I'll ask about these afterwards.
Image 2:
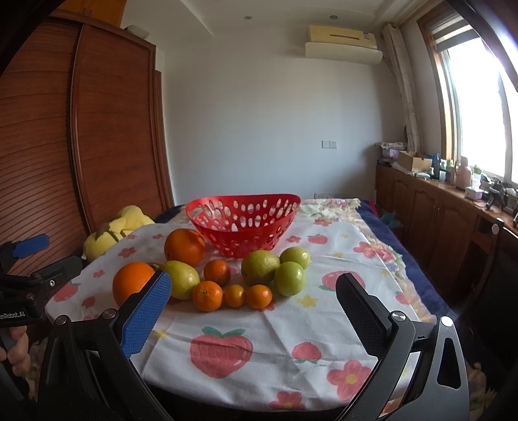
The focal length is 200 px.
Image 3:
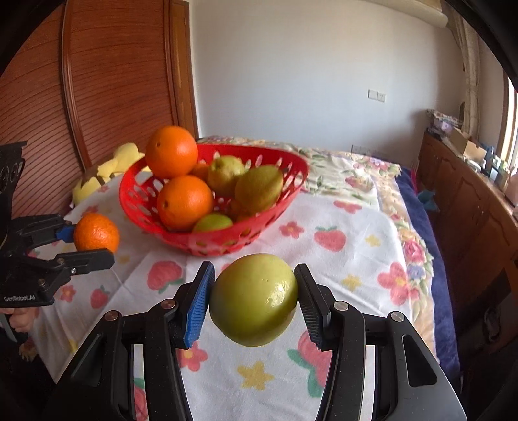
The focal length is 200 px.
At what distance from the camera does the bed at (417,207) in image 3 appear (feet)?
approximately 2.5 ft
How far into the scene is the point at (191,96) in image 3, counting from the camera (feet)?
approximately 6.3 ft
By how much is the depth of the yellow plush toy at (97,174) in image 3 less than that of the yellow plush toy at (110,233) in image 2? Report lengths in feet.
0.3 ft
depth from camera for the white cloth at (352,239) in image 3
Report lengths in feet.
approximately 0.9 ft
